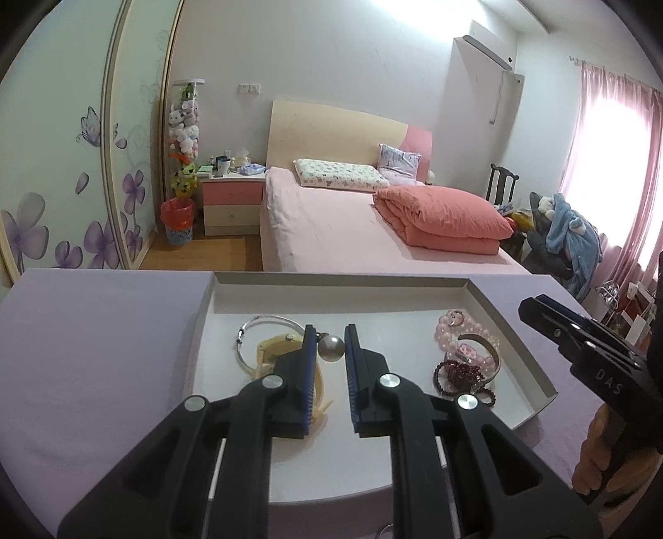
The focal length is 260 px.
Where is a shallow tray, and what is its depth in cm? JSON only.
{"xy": [514, 380], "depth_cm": 21.3}
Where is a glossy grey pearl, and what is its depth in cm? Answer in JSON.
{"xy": [332, 348], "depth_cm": 11.7}
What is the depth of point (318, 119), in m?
1.753
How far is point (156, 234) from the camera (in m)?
1.636
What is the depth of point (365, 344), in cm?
24.0
